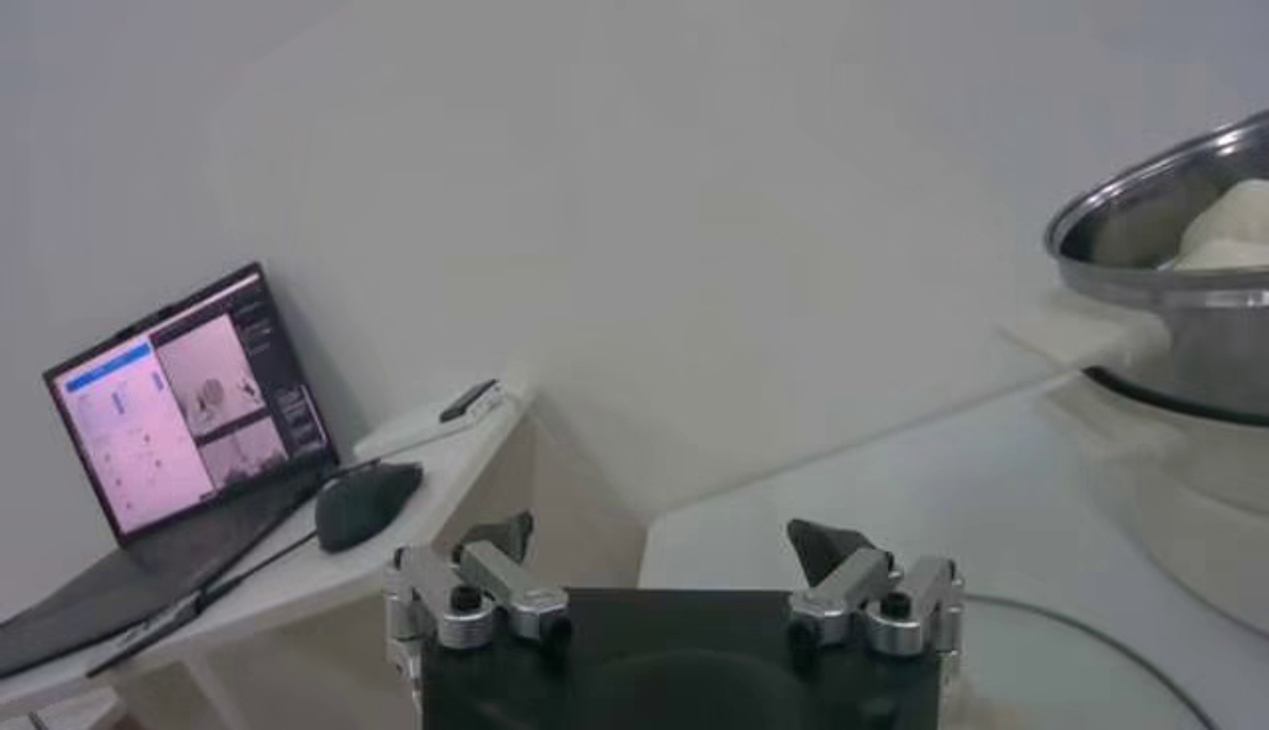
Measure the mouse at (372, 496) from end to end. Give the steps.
Physical size ≈ 9.1 cm
Edges: (315, 529), (421, 470)
Size in the image = √((421 - 315)² + (529 - 470)²) = 121 px
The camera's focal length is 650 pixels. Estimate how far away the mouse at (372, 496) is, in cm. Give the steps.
Depth = focal length × physical size / size in the image = 650 × 9.1 / 121 = 48.9 cm
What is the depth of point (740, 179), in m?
0.646
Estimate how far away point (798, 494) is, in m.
0.669
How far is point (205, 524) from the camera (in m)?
0.736
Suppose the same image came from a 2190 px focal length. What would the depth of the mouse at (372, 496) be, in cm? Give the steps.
Depth = focal length × physical size / size in the image = 2190 × 9.1 / 121 = 164.7 cm
